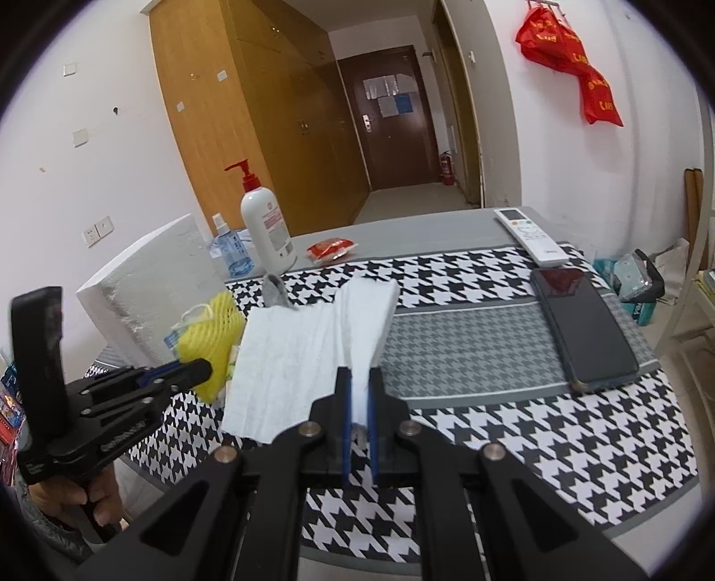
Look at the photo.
Of the two, the phone located at (581, 326) and the remote located at (530, 235), the one nearest the camera is the phone.
The pump bottle located at (266, 228) has a depth from the camera of 0.398 meters.
Seen from the camera, the worktop located at (469, 358) lies at a depth of 0.220 meters.
From the viewpoint of this photo, the spray bottle located at (230, 250) is 0.469 meters away.
Measured from the camera, the red packet located at (333, 248) is 0.415 meters away.
Of pixel (136, 337) and pixel (446, 207), the one nearer the lens is pixel (136, 337).
